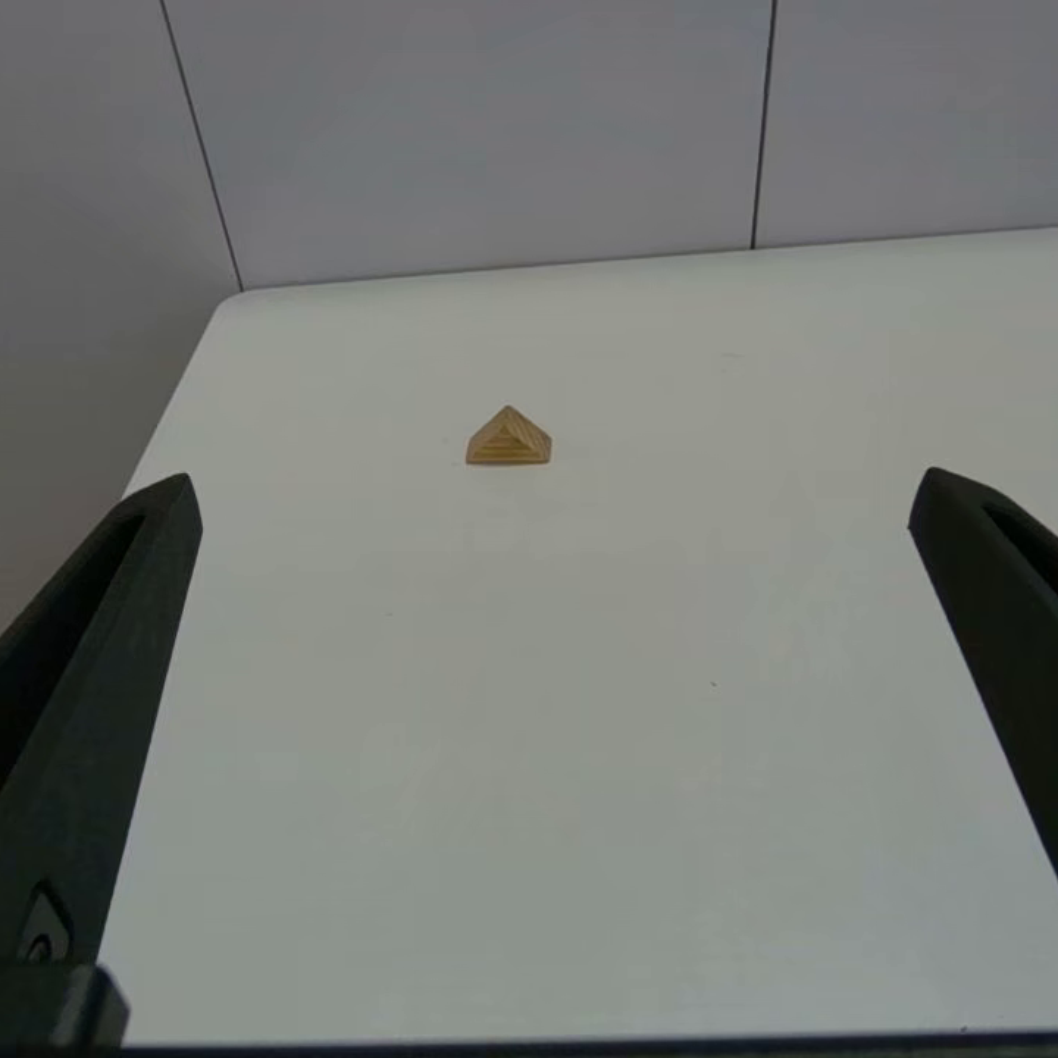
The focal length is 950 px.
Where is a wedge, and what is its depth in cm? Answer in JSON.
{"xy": [509, 438], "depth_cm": 53.7}
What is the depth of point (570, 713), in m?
0.40
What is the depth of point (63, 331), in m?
0.78
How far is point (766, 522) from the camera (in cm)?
48.6
